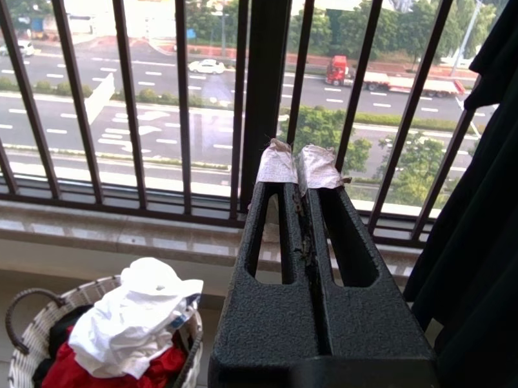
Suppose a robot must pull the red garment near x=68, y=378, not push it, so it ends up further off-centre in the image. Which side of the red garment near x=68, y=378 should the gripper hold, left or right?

Left

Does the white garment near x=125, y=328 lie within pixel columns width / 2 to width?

No

